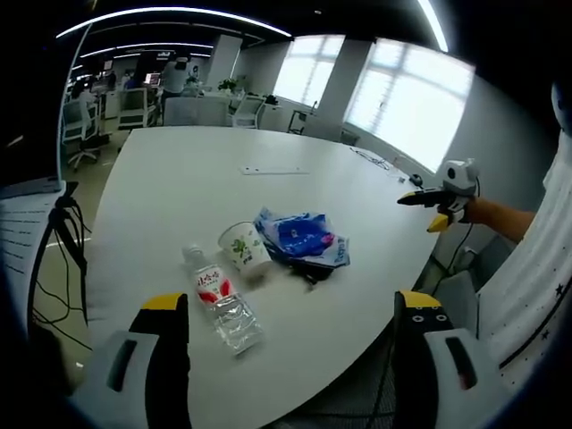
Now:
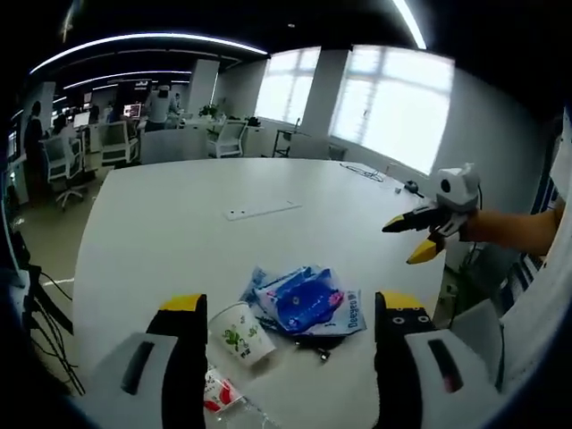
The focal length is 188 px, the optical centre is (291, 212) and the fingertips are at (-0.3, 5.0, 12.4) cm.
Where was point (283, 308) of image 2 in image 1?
[283, 235]
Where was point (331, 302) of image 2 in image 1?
[323, 241]
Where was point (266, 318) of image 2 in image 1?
[268, 243]
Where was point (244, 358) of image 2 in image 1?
[245, 265]
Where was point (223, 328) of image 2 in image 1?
[233, 239]
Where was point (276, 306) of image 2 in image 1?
[278, 230]
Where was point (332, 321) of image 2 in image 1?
[322, 255]
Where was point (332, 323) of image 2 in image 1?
[321, 257]
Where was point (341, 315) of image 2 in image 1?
[330, 253]
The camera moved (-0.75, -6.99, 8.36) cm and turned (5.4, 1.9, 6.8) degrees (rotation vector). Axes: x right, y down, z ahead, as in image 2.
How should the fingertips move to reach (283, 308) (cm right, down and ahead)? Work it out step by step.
In image 1: (283, 235)
Lens distortion: too large to triangulate
Depth ~ 26.6 cm
Right of the camera ~ -1.2 cm
Down from the camera ~ 15.1 cm
From the fingertips = (right, down, depth) - fingertips = (-1.2, 15.1, 26.6) - (-0.3, 5.0, 12.4) = (-0.9, 10.1, 14.2) cm
Between the fingers? no
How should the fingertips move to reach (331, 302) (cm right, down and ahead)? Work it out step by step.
In image 1: (323, 241)
Lens distortion: too large to triangulate
Depth ~ 29.5 cm
Right of the camera ~ 6.9 cm
Down from the camera ~ 15.7 cm
From the fingertips = (right, down, depth) - fingertips = (6.9, 15.7, 29.5) - (-0.3, 5.0, 12.4) = (7.2, 10.7, 17.1) cm
Between the fingers? no
